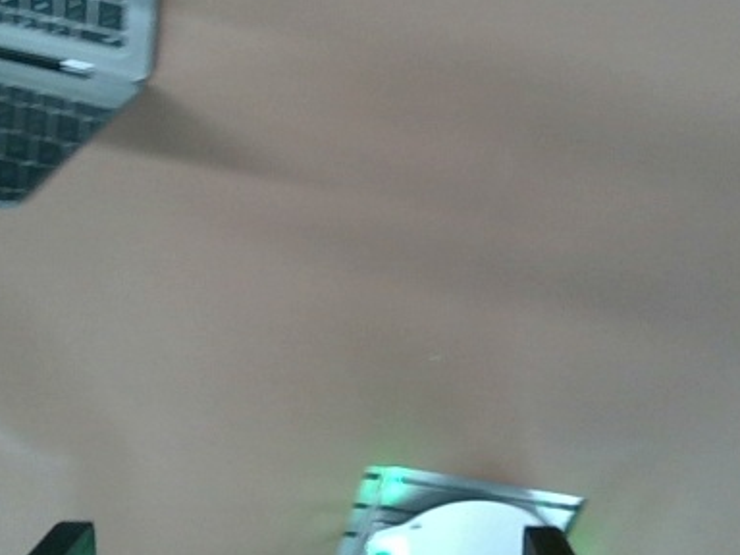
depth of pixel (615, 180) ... 0.496 meters
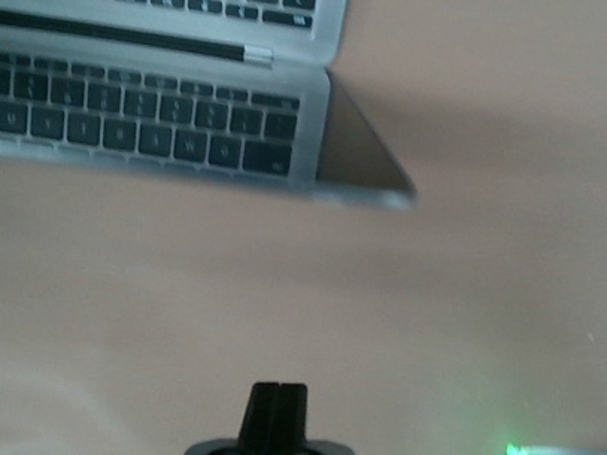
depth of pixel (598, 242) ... 0.386 meters
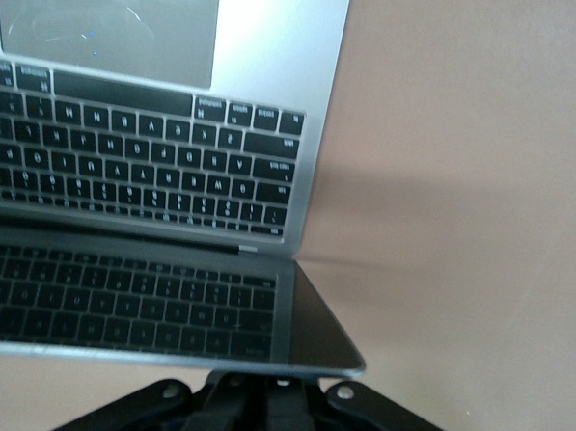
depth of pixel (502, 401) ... 0.409 meters
